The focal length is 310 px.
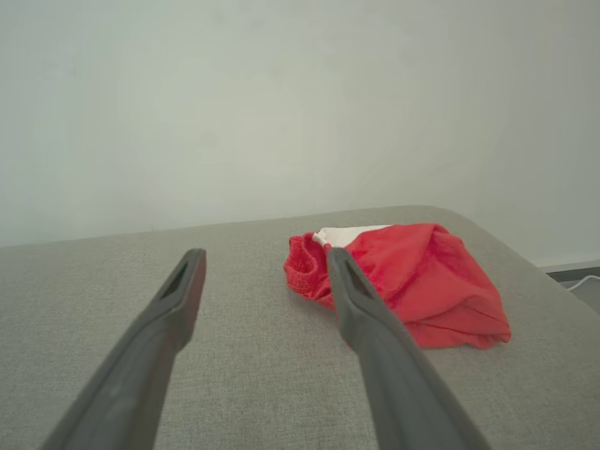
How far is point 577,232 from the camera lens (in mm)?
779

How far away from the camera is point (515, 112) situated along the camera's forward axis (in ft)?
2.012

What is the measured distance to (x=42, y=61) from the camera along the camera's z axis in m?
0.456

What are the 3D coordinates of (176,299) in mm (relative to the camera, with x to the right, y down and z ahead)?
(-33, 20, 81)

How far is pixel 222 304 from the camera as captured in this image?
0.297 metres

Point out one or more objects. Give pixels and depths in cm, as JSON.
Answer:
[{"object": "bunched red garment", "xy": [426, 281], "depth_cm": 27.0}, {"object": "grey cushion", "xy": [0, 325], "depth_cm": 27.1}]

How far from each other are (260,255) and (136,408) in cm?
31.8

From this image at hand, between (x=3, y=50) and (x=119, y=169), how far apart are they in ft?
0.834

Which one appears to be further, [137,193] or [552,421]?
[137,193]

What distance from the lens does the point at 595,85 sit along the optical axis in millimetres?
610

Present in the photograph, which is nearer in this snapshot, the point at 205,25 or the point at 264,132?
the point at 205,25

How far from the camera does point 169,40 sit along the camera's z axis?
473 millimetres

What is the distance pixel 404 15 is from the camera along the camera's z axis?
0.509 meters

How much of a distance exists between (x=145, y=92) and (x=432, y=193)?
1.942ft

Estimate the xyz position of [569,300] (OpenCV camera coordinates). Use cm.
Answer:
(26.7, 7.5, 31.6)

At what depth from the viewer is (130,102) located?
50.4 centimetres

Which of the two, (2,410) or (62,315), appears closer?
(2,410)

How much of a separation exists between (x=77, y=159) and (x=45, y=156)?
57mm
